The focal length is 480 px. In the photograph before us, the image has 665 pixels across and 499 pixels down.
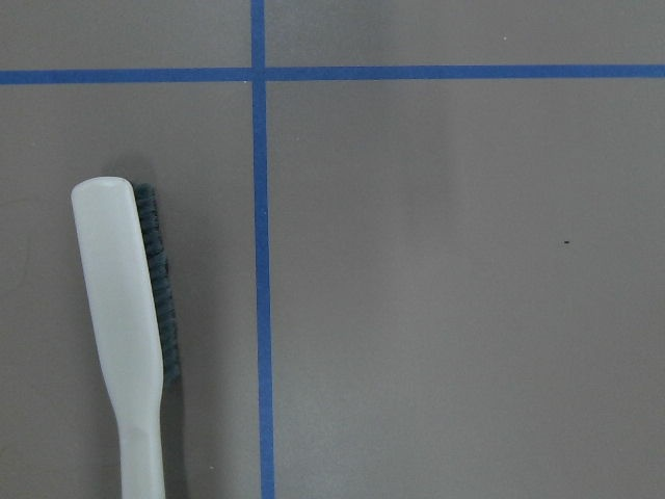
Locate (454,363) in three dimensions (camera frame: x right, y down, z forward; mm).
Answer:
(91, 87, 361)

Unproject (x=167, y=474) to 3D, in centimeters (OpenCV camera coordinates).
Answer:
(-12.1, 16.6, 35.1)

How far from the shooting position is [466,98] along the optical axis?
0.363 meters

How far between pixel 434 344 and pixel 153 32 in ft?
1.020

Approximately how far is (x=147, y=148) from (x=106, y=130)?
3.2cm

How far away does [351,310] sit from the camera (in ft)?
1.175

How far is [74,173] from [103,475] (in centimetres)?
22.1

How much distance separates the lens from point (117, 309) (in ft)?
0.988

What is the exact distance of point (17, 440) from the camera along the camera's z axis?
0.346 meters

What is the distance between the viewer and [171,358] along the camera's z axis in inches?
13.56

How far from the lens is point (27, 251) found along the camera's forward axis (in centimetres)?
34.8

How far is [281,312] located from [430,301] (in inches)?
4.41

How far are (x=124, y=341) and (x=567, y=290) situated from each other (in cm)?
31.7

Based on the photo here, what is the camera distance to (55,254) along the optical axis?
34.9 centimetres

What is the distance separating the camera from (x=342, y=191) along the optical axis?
1.176 ft

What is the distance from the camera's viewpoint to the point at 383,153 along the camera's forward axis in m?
0.360

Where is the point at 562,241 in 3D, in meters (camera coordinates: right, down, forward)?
(0.174, -0.005, 0.366)

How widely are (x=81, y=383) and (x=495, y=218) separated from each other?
329mm
